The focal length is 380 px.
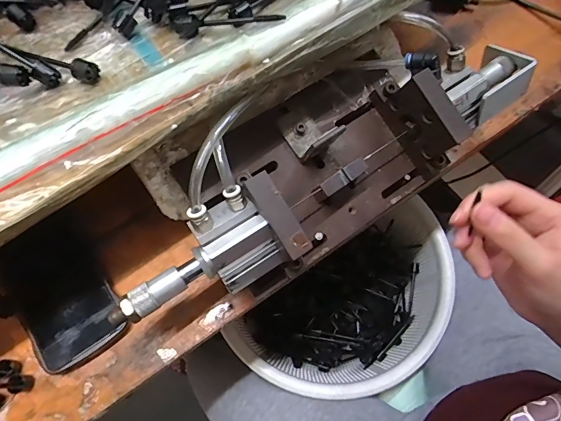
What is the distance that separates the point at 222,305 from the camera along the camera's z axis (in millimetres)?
358

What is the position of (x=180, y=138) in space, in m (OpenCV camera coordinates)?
(-0.096, -0.069, 0.362)

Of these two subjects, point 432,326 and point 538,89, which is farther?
point 432,326

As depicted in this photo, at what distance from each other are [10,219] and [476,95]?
390 millimetres

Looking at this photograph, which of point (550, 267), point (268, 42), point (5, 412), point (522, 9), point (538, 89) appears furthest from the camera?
point (522, 9)

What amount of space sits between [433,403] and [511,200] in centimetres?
29.8

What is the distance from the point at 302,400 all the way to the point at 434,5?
1.813ft

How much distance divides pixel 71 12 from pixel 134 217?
0.603 feet

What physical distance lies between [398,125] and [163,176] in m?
0.237

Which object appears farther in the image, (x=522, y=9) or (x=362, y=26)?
(x=522, y=9)

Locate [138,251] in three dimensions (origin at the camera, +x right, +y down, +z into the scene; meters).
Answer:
(-0.140, 0.041, 0.373)

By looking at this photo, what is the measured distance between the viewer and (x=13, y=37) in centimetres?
30.2

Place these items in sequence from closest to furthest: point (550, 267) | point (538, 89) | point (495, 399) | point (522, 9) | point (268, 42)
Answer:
point (550, 267) < point (268, 42) < point (495, 399) < point (538, 89) < point (522, 9)

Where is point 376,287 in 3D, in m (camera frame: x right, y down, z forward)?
(0.143, 0.114, 0.562)

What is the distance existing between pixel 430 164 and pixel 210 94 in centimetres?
22.6

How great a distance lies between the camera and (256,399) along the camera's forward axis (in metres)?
0.495

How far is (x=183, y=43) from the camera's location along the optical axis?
11.90 inches

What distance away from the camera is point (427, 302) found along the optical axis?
1.892 ft

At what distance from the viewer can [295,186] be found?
0.366 meters

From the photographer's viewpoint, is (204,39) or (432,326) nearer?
(204,39)

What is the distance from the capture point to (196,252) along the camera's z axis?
301 millimetres

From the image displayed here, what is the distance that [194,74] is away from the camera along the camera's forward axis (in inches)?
10.66

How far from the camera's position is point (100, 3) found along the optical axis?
0.998 feet
